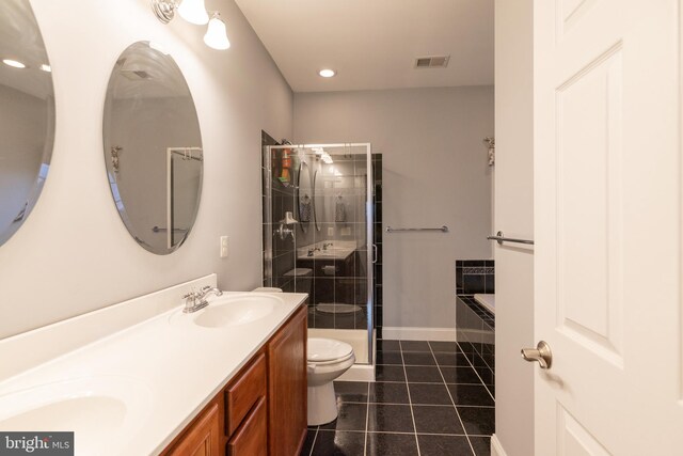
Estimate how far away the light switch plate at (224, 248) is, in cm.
188.4
